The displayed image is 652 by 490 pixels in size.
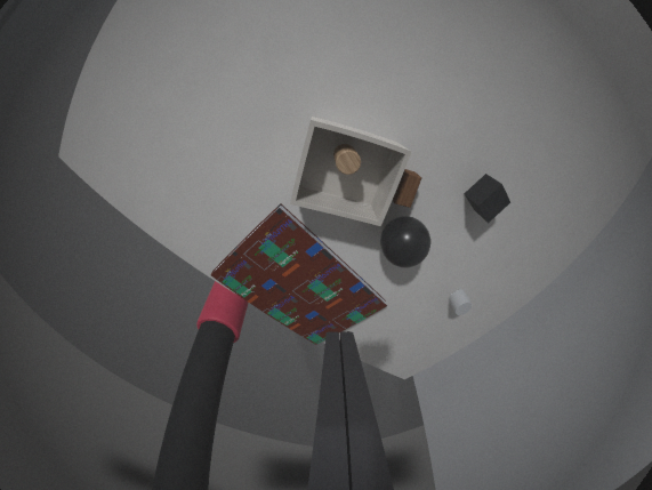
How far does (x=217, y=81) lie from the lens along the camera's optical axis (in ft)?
0.73

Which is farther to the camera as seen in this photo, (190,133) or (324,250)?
(324,250)

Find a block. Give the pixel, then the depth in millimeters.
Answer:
(407, 189), 279 millimeters

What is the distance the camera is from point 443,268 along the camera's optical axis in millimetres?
382

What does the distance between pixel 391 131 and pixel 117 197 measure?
16.15 inches

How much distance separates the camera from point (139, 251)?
126.3 centimetres

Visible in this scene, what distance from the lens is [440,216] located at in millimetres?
327

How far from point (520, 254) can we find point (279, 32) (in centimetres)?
51.6

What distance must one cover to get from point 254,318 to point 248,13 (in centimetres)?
164.9

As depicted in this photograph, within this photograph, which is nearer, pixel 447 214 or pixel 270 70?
pixel 270 70

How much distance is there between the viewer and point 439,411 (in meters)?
0.53

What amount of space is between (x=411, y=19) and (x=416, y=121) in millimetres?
128

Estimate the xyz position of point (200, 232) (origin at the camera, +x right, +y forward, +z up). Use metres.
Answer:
(-0.184, 0.331, 0.019)

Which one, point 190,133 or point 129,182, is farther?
point 129,182

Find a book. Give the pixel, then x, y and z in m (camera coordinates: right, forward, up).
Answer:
[297,279], at (-0.043, 0.366, -0.051)

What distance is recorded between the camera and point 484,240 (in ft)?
1.16

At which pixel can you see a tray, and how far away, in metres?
[356, 189], 0.301 metres

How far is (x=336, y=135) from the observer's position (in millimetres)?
264

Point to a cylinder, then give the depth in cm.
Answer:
[346, 159], 24.0 cm

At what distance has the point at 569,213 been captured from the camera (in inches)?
12.63

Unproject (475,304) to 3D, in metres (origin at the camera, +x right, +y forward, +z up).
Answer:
(0.311, 0.439, -0.121)

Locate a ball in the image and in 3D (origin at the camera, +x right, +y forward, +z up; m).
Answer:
(405,241), at (0.093, 0.278, 0.004)
